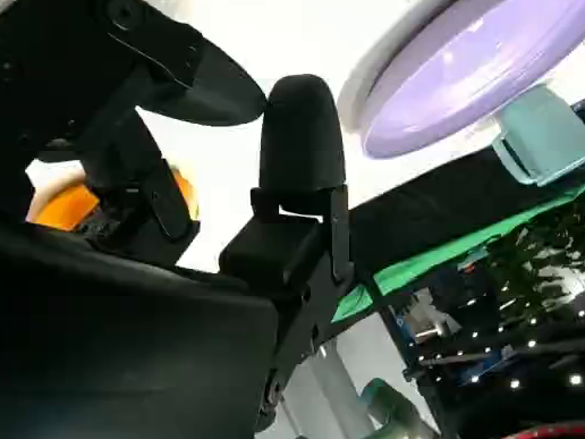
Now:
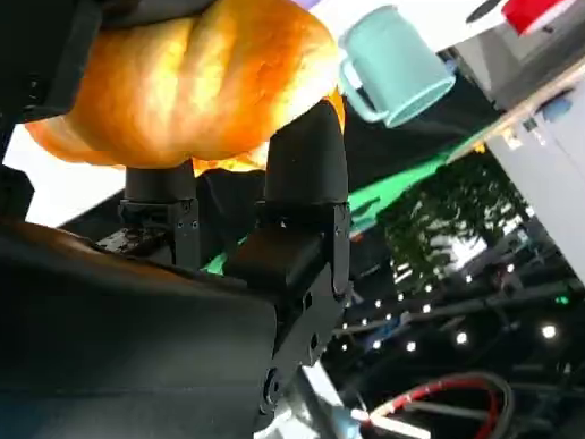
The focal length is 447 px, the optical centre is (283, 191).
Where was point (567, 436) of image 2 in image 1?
out of view
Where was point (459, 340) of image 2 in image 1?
[573, 382]
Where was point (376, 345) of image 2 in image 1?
[475, 379]
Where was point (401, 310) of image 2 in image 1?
[503, 343]
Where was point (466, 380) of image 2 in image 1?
[583, 427]
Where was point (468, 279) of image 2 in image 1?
[582, 314]
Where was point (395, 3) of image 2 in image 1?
[545, 81]
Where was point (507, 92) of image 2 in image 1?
out of view
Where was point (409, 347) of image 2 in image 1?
[513, 385]
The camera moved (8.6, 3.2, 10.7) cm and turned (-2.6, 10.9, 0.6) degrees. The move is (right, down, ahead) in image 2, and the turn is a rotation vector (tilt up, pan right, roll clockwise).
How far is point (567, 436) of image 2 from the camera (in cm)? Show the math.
In image 1: out of view, so can't triangulate
Depth ~ 298.5 cm
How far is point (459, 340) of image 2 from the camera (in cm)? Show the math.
In image 1: (573, 382)
Lens distortion: small
Corrected for the turn = (573, 382) rotated by (2.6, -10.9, -0.6) degrees = (462, 340)
Shift in x = 462 - 459 = 3 px, too small to triangulate
Depth ~ 418.6 cm
